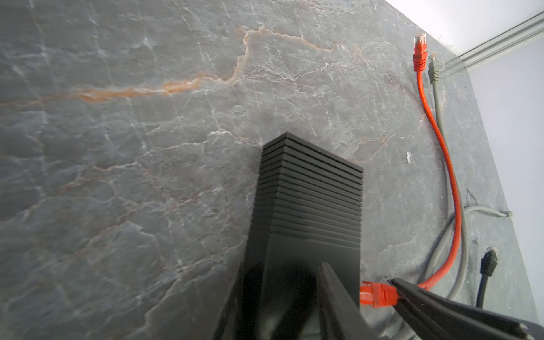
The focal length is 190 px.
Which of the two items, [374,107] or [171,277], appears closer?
[171,277]

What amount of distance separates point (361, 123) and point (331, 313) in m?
0.164

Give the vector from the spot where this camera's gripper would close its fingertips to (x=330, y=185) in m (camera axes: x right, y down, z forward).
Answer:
(0.033, -0.041, 0.018)

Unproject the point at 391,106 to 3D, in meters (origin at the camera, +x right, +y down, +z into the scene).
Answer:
(0.139, -0.067, 0.230)

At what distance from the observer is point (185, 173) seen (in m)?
0.099

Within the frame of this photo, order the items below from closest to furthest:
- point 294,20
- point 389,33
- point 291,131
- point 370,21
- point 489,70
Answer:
point 291,131 → point 294,20 → point 370,21 → point 389,33 → point 489,70

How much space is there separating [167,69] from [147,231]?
0.079 meters

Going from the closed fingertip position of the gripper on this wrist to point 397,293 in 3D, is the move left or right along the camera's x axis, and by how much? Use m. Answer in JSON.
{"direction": "right", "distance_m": 0.086}

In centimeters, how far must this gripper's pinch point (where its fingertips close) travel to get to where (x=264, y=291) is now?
1.3

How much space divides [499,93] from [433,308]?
620mm

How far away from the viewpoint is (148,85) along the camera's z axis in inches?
3.87

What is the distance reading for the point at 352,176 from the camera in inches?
4.83

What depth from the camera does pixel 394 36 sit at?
0.275 metres

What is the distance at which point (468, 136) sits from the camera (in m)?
0.373

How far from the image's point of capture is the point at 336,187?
11.4cm

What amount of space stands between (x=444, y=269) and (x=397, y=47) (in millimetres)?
268

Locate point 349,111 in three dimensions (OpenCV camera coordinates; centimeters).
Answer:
(7.1, -5.0, 18.4)

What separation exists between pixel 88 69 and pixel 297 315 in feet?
0.461

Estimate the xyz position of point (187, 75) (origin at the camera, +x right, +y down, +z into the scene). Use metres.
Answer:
(-0.051, -0.049, 0.110)

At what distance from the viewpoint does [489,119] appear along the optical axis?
46.9cm

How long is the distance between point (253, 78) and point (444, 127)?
1.127 feet

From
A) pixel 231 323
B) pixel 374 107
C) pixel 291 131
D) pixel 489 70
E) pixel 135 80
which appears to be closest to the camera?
pixel 231 323

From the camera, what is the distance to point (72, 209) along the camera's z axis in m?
0.076

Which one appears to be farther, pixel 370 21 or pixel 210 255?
pixel 370 21

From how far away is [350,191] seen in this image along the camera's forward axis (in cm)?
12.0

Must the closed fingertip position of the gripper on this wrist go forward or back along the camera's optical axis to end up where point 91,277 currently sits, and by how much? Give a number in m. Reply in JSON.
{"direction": "back", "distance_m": 0.019}

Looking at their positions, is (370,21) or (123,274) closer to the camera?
(123,274)
